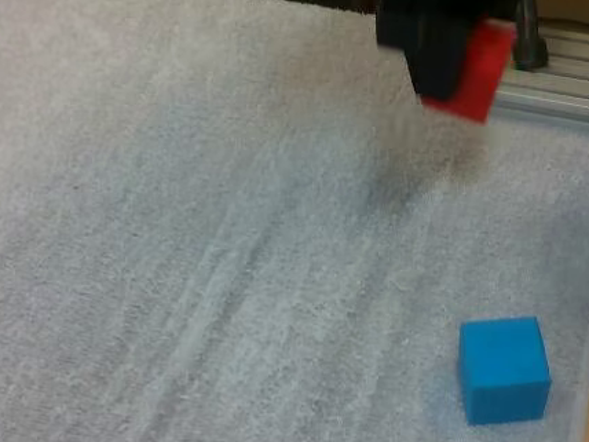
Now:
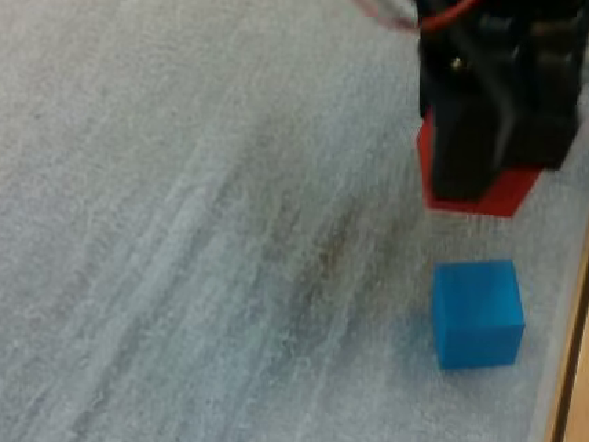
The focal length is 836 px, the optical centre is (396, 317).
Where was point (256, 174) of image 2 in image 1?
[285, 237]
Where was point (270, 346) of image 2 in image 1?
[302, 405]
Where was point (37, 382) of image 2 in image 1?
out of view
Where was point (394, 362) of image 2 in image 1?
[423, 420]
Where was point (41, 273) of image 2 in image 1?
[82, 340]
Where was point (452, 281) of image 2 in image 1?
[478, 340]
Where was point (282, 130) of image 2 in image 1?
[310, 193]
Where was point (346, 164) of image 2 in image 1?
[371, 225]
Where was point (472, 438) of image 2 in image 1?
out of view
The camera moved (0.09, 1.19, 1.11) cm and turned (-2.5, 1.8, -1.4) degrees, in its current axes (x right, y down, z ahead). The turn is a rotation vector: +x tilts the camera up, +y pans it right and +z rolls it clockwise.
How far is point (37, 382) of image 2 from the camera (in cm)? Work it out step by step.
Match in image 1: out of view, so can't triangulate
Estimated depth ≈ 43.6 cm
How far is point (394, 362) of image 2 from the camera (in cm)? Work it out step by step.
Match in image 1: (423, 420)
Lens distortion: small
Corrected for the turn = (423, 420) rotated by (2.5, -1.8, 1.4) degrees = (395, 383)
Parallax in y = 383 - 362 = 21 px
Pixels from centre = 383 - 317 = 66 px
Depth = (focal length × move down - pixels from centre × move ahead) / parallax = (836 × 1.19 - 66 × 1.11) / 21 = (994.84 - 73.26) / 21 = 921.58 / 21 = 43.9 cm
